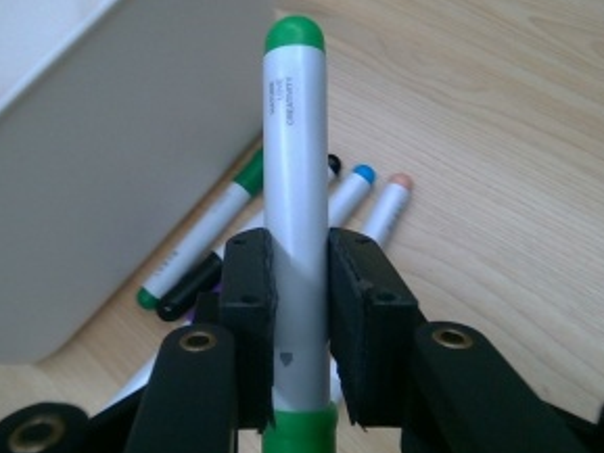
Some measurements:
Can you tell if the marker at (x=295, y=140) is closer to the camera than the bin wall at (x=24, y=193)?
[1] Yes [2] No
[1]
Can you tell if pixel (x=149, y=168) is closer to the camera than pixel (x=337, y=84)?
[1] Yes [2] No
[1]
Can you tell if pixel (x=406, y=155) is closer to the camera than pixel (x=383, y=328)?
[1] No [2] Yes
[1]
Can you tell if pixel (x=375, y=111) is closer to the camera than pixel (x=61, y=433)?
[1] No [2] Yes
[1]
